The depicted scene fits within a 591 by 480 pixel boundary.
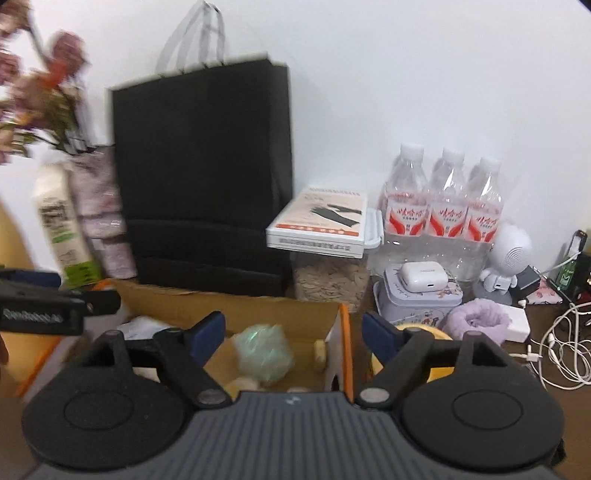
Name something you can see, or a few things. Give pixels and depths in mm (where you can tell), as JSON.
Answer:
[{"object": "purple towel roll", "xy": [478, 321], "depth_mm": 284}, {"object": "tin", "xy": [419, 308], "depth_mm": 313}, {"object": "yellow tape roll", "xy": [439, 373]}]

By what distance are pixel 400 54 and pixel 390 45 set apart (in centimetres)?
1.8

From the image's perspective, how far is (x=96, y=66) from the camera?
34.7cm

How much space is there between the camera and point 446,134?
328mm

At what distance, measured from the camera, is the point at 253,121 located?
267 mm

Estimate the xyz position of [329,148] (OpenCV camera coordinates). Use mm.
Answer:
(48, -129, 376)

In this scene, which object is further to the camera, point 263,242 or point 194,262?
point 194,262

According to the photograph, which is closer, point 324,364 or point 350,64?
point 324,364

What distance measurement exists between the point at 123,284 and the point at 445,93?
0.513 m

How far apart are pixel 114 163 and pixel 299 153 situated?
0.890 feet

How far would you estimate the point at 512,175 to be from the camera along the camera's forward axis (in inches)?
12.83

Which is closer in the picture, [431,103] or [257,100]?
[257,100]

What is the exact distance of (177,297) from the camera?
0.318 meters

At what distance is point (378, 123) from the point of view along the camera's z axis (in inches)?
13.58

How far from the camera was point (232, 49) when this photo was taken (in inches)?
12.74

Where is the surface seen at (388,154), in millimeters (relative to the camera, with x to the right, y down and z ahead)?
(130, -121, 363)

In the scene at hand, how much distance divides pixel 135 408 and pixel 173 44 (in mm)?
470

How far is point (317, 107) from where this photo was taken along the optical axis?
35.0 centimetres
